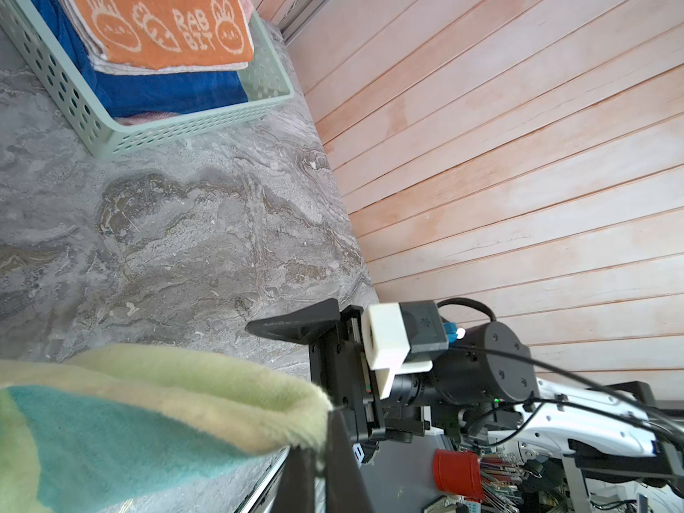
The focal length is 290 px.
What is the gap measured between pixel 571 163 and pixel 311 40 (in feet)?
2.019

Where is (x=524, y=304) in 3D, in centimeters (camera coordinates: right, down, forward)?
(41.2, 10.4, 68.9)

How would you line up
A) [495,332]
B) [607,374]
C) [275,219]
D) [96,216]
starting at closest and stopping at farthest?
[495,332] < [96,216] < [275,219] < [607,374]

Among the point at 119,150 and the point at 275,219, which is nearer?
the point at 119,150

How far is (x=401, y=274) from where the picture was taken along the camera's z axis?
797mm

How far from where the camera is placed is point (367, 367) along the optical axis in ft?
0.781

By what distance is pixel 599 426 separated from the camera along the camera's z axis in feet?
1.113

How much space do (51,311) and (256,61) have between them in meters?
0.461

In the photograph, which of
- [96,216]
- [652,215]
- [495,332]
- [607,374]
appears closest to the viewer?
[495,332]

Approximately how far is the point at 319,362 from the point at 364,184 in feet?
1.876

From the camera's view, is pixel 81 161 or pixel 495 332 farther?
pixel 81 161

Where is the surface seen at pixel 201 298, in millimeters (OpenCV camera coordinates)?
(-187, 52, 366)

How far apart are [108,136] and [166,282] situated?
0.514 feet

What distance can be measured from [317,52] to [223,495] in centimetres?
83.3

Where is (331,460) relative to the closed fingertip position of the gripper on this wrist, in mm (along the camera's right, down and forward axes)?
(5, -5, -21)

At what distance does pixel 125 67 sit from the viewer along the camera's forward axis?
314 millimetres

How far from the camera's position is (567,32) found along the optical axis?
53.0 centimetres

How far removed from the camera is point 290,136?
2.000ft

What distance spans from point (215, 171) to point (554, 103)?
2.007 ft

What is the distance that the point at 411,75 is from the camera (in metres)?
0.646

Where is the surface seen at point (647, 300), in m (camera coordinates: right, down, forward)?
(0.577, 0.078, 0.592)

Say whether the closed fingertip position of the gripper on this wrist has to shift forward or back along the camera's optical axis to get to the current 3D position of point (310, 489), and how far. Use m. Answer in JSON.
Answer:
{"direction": "back", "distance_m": 0.030}

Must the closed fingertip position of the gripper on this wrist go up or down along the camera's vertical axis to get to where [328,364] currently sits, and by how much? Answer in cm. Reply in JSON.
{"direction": "down", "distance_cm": 3.8}

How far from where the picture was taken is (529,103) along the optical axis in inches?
22.77

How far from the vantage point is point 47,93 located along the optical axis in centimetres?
28.3

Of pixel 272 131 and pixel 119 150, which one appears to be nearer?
pixel 119 150

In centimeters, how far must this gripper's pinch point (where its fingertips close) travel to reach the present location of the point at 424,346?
10.0
